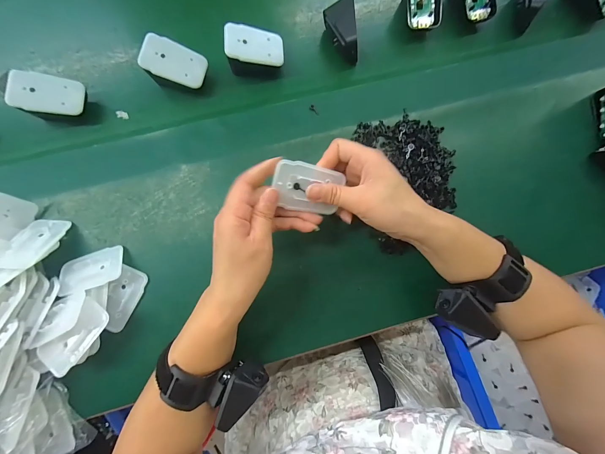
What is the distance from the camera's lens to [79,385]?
293mm

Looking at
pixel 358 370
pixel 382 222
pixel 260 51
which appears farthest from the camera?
pixel 358 370

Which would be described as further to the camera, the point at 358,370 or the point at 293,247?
the point at 358,370

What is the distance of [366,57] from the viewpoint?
1.196ft

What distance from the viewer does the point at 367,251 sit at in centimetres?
32.5

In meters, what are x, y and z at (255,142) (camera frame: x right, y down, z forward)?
(-0.057, -0.103, 0.331)

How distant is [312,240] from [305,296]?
6.6 cm

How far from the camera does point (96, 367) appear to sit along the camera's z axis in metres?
0.30

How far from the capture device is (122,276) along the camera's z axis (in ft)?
1.00

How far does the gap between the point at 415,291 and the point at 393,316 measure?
3.8 cm

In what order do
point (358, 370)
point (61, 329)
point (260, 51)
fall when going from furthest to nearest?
point (358, 370)
point (260, 51)
point (61, 329)

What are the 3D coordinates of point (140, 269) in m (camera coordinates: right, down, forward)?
(-0.183, 0.048, 0.310)

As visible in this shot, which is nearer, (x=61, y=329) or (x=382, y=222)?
(x=382, y=222)

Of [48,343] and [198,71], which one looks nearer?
[48,343]

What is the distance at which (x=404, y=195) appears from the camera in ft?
0.78

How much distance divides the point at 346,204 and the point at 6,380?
1.179ft

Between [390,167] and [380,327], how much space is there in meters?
0.18

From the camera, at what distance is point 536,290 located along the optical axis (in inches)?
10.70

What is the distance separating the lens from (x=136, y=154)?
0.32 meters

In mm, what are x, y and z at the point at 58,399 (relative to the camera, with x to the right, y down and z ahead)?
(-253, 179, 283)

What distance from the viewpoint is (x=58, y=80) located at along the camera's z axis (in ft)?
1.01

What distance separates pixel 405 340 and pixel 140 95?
50.7 centimetres

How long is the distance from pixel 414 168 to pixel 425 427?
0.26 metres
